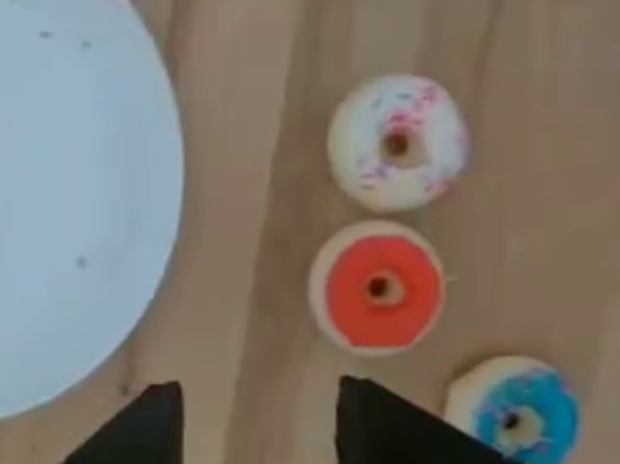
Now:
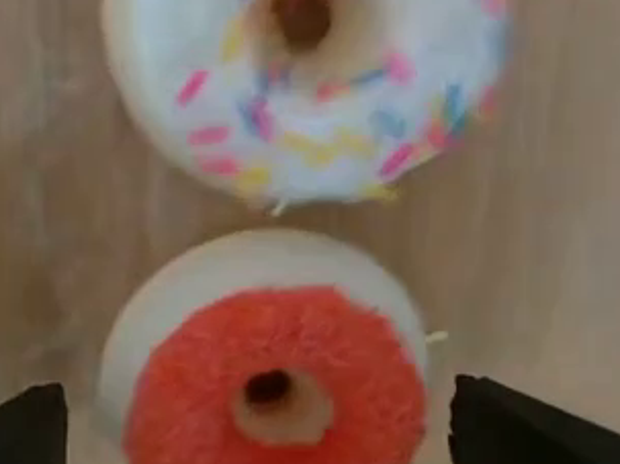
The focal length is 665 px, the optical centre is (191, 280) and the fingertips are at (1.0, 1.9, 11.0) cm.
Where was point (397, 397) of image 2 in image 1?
[430, 284]
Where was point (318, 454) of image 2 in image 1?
[397, 308]
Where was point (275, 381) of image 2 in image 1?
[381, 281]
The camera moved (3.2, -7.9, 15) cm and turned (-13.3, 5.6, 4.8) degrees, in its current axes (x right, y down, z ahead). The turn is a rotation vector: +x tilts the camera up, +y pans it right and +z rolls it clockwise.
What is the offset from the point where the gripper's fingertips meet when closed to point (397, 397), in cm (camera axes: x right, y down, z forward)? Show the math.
Match in image 1: (430, 284)
Lens distortion: small
Without the rotation = (430, 284) rotated by (13.3, -5.6, -4.8) degrees = (357, 112)
Shift in y = 112 - 397 = -285 px
Pixels from centre = 112 - 280 = -168 px
Depth = (focal length * move down - pixels from centre * move ahead) / shift = (665 * (-7.9) - (-168) * 15) / (-285) = (-5253.5 - (-2520)) / (-285) = -2733.5 / (-285) = 9.6 cm
Right of the camera = (x - centre x) * depth / focal length = (397 - 191) * 9.6 / 665 = 3.0 cm
Down from the camera = (y - centre y) * depth / focal length = (397 - 280) * 9.6 / 665 = 1.7 cm
From the fingertips = (right, down, depth) - fingertips = (3.0, 1.7, 9.6) - (1.0, 1.9, 11.0) = (2.0, -0.2, -1.4) cm
Between the fingers? yes
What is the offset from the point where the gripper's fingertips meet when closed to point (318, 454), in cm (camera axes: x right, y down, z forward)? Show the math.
Match in image 1: (397, 308)
Lens distortion: small
Without the rotation = (397, 308) rotated by (13.3, -5.6, -4.8) degrees = (326, 139)
Shift in y = 139 - 454 = -315 px
Pixels from centre = 139 - 280 = -141 px
Depth = (focal length * move down - pixels from centre * move ahead) / shift = (665 * (-7.9) - (-141) * 15) / (-315) = (-5253.5 - (-2115)) / (-315) = -3138.5 / (-315) = 10.0 cm
Right of the camera = (x - centre x) * depth / focal length = (318 - 191) * 10.0 / 665 = 1.9 cm
Down from the camera = (y - centre y) * depth / focal length = (454 - 280) * 10.0 / 665 = 2.6 cm
From the fingertips = (right, down, depth) - fingertips = (1.9, 2.6, 10.0) - (1.0, 1.9, 11.0) = (0.9, 0.7, -1.0) cm
Between the fingers? yes
